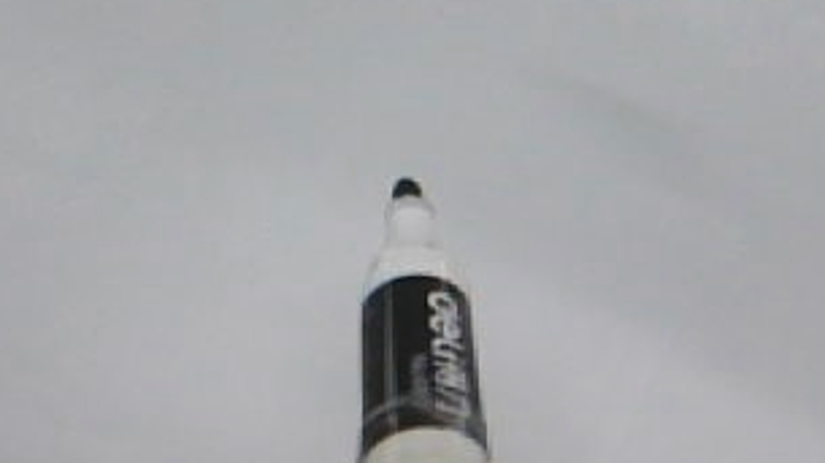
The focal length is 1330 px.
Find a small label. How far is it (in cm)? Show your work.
Position in the image: (417, 328)
Opposite edges: (362, 365), (473, 359)
Span in pixels = sqrt((473 - 362)**2 + (365 - 359)**2) = 111 px
Real span ~ 1.3 cm
Depth = focal length * real span / span in pixels = 1330 * 1.3 / 111 = 15.6 cm
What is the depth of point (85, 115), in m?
0.338
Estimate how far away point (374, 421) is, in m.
0.144
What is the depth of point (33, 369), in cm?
38.4
